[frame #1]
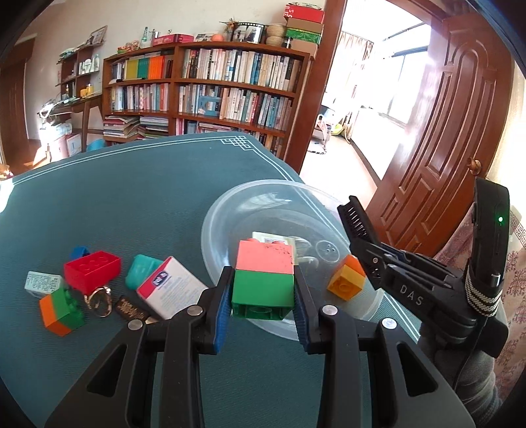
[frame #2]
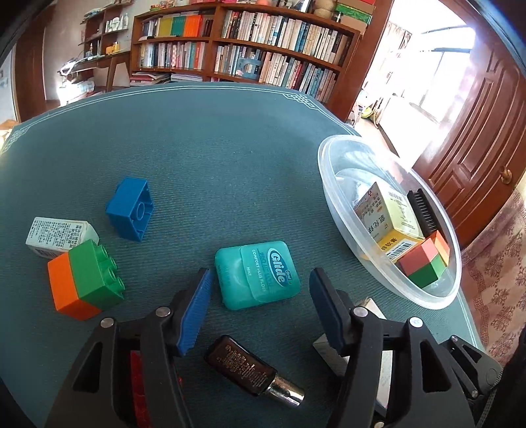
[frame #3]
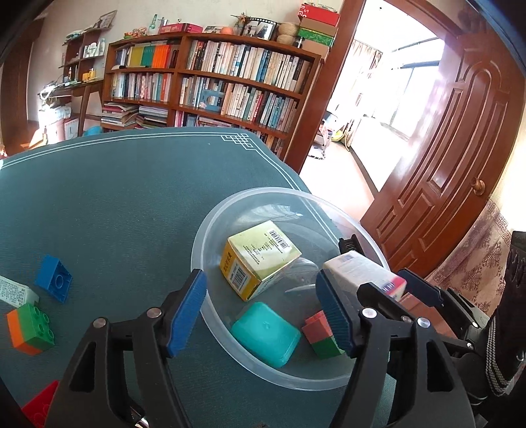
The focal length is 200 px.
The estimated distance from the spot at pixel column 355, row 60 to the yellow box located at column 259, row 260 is 186.6 inches.
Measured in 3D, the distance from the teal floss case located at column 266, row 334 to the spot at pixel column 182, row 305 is 3.0 inches.
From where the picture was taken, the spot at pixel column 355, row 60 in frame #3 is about 112.7 inches away.
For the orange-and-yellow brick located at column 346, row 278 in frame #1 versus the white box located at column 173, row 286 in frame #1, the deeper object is the orange-and-yellow brick.
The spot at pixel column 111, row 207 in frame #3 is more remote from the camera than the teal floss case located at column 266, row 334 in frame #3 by 2.7 inches.
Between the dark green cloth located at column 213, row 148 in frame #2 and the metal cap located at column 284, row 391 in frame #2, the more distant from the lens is the dark green cloth.
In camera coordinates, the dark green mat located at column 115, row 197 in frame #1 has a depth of 10.0 inches.
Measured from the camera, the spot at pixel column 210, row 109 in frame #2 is 10.3 inches away.
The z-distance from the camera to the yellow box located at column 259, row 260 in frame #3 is 5.9 inches.
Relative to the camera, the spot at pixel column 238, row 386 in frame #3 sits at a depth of 4.6 inches.
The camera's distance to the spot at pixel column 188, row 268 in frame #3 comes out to 7.1 inches.
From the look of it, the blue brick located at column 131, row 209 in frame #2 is 4.0 inches from the camera.
